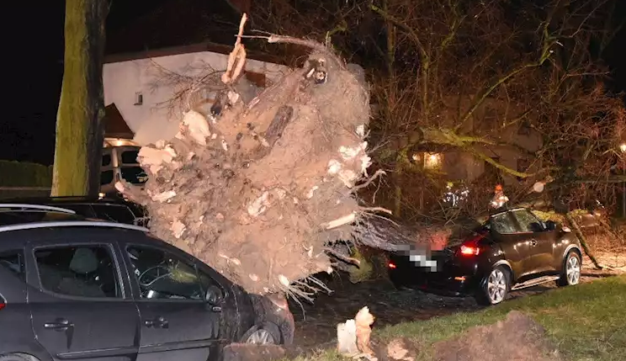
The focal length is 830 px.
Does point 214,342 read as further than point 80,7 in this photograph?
No

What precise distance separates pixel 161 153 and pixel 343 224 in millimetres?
1731

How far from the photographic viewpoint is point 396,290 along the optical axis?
14.4 metres

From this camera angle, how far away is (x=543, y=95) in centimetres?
2034

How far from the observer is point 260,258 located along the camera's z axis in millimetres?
7385

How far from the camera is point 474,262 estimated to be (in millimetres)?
12351

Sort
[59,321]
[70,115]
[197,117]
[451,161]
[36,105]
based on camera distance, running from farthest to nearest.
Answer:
[36,105] > [451,161] > [70,115] > [197,117] > [59,321]

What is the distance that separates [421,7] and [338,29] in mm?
2609

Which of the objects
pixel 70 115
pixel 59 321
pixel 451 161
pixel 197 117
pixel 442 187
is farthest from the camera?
pixel 451 161

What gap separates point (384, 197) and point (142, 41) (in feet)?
51.7

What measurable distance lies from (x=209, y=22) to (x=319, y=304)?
630 inches

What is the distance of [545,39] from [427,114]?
361 cm

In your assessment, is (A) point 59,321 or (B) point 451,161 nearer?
(A) point 59,321

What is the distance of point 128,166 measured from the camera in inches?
737

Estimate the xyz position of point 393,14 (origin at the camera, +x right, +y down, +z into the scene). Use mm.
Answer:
(1676, -3453, 17150)

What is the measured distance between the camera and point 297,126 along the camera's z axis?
710 cm

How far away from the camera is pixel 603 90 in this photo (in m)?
23.6

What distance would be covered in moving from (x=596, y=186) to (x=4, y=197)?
14.3 meters

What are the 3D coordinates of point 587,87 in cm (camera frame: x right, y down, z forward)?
(793, -267, 2346)

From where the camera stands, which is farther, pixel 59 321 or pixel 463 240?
pixel 463 240

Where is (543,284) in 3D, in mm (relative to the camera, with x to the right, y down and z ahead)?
(4350, 1966, 15343)

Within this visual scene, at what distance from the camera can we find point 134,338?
255 inches

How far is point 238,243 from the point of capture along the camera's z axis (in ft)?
24.0
